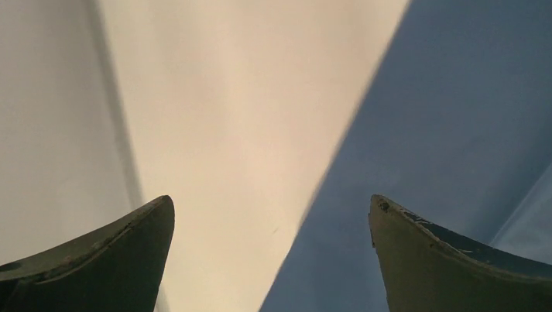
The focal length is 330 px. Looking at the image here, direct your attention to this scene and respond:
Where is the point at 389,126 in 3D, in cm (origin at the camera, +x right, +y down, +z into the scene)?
(9.3, -2.4, 27.3)

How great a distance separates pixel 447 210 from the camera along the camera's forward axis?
10.86 inches

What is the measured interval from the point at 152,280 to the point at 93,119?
0.32 metres

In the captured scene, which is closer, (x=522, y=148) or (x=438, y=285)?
(x=438, y=285)

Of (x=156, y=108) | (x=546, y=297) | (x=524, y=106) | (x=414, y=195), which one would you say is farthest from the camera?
(x=156, y=108)

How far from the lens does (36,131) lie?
12.95 inches

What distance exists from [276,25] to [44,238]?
12.19 inches

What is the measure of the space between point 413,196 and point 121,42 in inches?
12.39

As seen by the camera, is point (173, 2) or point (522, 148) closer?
point (522, 148)

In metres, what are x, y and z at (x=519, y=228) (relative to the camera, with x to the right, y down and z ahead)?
(0.194, 0.058, 0.262)

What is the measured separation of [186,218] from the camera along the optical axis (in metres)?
0.37

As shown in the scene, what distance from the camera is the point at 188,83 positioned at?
32.2 cm

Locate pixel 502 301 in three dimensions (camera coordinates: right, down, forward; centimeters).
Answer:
(4.3, 2.8, 6.2)

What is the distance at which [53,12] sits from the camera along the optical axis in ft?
1.14

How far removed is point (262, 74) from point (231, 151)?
0.08 m

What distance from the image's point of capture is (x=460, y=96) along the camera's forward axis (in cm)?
25.0

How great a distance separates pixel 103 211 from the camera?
1.310 ft

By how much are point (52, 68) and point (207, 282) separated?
288 millimetres

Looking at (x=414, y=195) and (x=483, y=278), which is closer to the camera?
(x=483, y=278)

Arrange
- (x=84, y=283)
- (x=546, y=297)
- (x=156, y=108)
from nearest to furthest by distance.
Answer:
(x=546, y=297)
(x=84, y=283)
(x=156, y=108)

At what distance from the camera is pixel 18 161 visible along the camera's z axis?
0.31 meters

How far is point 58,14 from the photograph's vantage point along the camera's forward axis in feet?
1.16

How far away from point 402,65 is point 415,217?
0.18 meters
